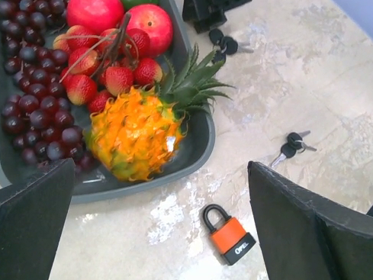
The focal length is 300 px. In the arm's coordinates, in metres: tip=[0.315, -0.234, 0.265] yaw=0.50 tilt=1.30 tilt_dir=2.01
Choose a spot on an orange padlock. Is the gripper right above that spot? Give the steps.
Orange padlock: at (232, 236)
Going straight down, the gripper lands at: (129, 224)
Error right in the picture ≈ 0.127 m
Error up in the picture ≈ -0.014 m
Picture right, in the arm's axes = (cos(yaw), sin(yaw)) = (cos(0.50), sin(0.50)) = (0.878, 0.479)
Picture up, in the arm's axes = (-sin(yaw), cos(yaw)) = (-0.479, 0.878)
Move = error right * picture right + error up * picture up = 0.127 * (0.878, 0.479) + (-0.014) * (-0.479, 0.878) = (0.118, 0.049) m
Goal = tip + move = (0.315, -0.234) + (0.118, 0.049) = (0.433, -0.185) m
Distance to move = sqrt(0.118^2 + 0.049^2) = 0.128 m
Lined up (within 0.02 m)? 0.128 >= 0.02, so no
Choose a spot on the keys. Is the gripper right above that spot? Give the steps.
Keys: at (291, 149)
Going straight down, the gripper lands at: (129, 224)
Error right in the picture ≈ 0.240 m
Error up in the picture ≈ 0.112 m
Picture right, in the arm's axes = (cos(yaw), sin(yaw)) = (cos(0.50), sin(0.50)) = (0.878, 0.479)
Picture up, in the arm's axes = (-sin(yaw), cos(yaw)) = (-0.479, 0.878)
Move = error right * picture right + error up * picture up = 0.240 * (0.878, 0.479) + 0.112 * (-0.479, 0.878) = (0.157, 0.213) m
Goal = tip + move = (0.315, -0.234) + (0.157, 0.213) = (0.472, -0.021) m
Distance to move = sqrt(0.157^2 + 0.213^2) = 0.265 m
Lined up (within 0.02 m)? 0.265 >= 0.02, so no
